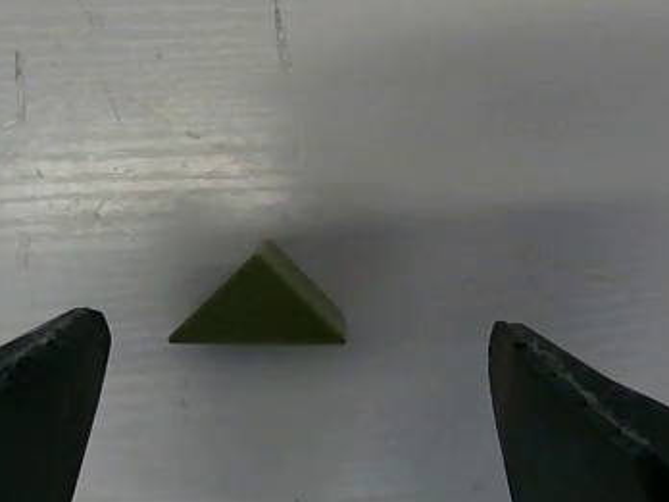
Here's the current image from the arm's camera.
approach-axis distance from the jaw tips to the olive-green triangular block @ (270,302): 1.1 centimeters
